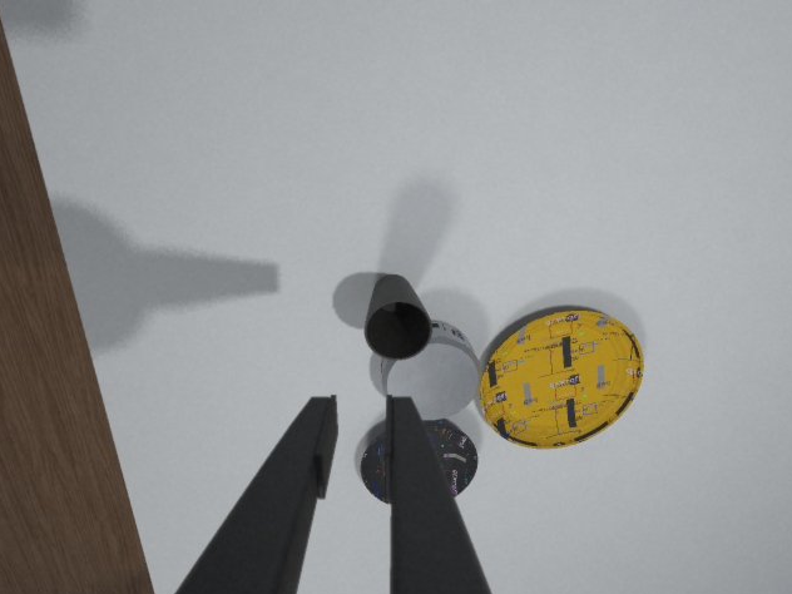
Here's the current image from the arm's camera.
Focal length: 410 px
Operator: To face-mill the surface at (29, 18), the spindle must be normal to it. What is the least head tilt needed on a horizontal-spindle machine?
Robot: 90 deg
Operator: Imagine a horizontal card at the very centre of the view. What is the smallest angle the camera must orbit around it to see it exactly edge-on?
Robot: 66 deg
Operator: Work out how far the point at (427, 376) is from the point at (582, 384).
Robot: 16.2 centimeters
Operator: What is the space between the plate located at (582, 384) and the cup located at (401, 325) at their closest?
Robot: 8.5 centimeters
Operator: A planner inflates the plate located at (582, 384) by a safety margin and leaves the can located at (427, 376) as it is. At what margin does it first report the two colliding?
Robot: 0.7 centimeters
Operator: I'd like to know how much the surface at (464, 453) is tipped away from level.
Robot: 39 deg
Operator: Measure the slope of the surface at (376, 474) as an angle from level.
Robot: 38 deg
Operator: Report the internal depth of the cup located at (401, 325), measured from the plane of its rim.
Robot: 6.4 centimeters
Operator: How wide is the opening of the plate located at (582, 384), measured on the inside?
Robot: 14.7 centimeters
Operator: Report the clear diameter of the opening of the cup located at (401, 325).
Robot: 4.4 centimeters
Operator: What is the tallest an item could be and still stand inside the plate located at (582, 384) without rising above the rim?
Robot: 1.2 centimeters
